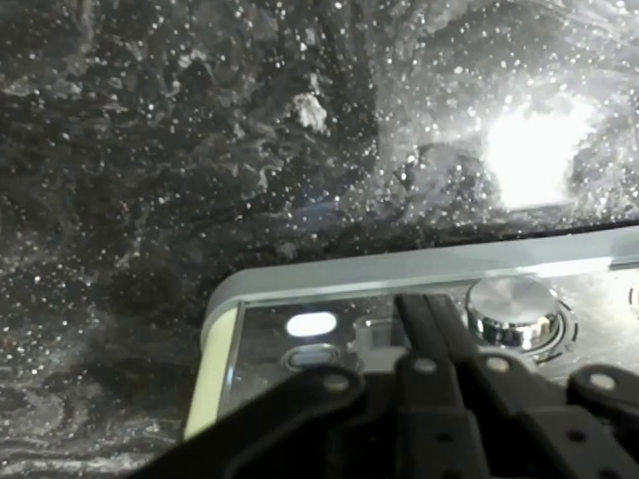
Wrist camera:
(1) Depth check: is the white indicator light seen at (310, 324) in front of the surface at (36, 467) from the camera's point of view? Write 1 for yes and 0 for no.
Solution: 1
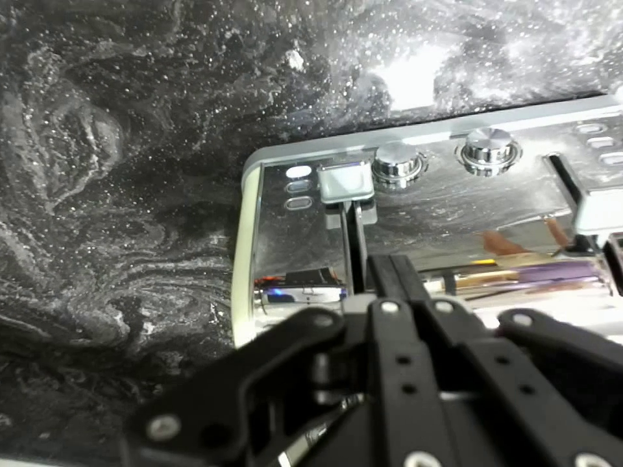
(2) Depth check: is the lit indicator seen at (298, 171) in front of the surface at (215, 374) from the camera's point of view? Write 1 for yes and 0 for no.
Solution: 0
